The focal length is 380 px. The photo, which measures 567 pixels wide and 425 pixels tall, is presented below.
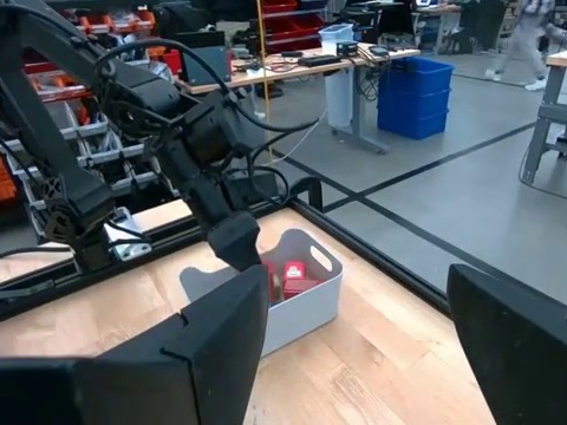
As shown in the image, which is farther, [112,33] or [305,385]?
[112,33]

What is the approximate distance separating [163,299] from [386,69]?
3.177 m

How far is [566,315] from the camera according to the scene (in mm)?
66

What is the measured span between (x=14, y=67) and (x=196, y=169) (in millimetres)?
280

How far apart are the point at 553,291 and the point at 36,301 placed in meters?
1.909

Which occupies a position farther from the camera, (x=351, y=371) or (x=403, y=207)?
(x=403, y=207)

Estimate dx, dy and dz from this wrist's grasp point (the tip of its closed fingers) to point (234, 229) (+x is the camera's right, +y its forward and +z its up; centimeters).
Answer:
(-7.3, 30.9, 0.0)

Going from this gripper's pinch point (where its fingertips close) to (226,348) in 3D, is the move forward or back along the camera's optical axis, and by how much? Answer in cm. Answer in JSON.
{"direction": "back", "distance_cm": 3.5}

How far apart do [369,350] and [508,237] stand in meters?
1.881

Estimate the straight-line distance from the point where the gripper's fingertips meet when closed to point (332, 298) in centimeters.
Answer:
40.9

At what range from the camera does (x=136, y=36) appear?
199.7cm

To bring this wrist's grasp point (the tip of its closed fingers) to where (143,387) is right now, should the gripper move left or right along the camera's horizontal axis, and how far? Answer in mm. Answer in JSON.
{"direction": "left", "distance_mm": 38}

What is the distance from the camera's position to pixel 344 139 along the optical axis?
3.448 meters

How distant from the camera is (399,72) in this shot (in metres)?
3.150

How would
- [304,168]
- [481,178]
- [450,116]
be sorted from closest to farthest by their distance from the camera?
[481,178], [304,168], [450,116]

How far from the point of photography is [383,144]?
3.193 metres

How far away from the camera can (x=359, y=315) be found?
20.93 inches

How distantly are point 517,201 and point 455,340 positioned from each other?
223.0 centimetres

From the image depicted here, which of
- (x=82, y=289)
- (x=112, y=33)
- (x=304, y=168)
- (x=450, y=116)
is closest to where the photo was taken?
(x=82, y=289)

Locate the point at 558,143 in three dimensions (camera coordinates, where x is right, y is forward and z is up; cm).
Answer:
(190.7, 244.7, 48.1)

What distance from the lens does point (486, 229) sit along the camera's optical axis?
206.7 centimetres

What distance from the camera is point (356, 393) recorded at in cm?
43.3

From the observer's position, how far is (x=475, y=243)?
196.2 cm

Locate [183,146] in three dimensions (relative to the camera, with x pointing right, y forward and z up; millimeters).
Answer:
(-112, 443, 74)

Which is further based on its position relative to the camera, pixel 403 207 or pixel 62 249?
pixel 403 207

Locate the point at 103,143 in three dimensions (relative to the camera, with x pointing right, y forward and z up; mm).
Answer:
(-943, 2097, 365)

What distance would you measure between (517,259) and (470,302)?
209.6 cm
